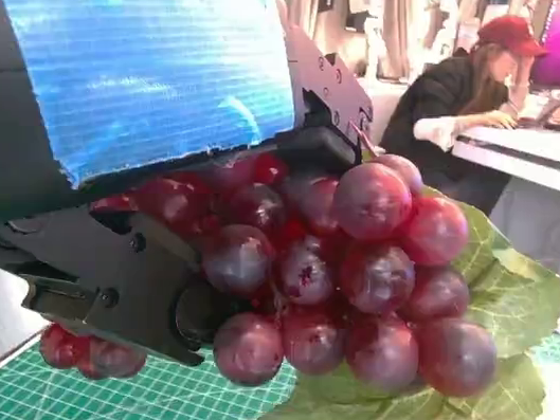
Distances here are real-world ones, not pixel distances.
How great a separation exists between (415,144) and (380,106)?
0.237 m

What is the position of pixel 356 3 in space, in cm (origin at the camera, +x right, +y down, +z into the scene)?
(61.6, -165.9, 338.1)

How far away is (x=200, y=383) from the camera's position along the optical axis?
0.294 metres

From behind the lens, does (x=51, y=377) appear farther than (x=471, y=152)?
No

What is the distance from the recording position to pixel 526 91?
5.224ft

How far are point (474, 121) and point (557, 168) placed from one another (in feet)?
1.156

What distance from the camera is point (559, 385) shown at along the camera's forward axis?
0.244m

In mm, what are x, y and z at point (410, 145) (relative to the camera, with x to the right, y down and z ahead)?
(538, -266, 1706)

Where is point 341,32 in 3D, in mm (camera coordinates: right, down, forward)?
(505, -1451, 3435)

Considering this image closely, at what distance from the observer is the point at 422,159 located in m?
1.682

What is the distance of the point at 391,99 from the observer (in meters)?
1.751

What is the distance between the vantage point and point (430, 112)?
5.286 ft

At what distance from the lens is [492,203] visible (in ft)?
4.979

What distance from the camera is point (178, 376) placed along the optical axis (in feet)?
0.981

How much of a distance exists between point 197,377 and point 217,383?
0.052 ft

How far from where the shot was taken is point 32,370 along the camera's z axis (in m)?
0.290

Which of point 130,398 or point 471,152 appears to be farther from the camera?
point 471,152

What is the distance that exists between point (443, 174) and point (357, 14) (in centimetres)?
230.3

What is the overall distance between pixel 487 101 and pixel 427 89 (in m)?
0.234

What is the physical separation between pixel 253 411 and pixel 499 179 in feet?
4.880
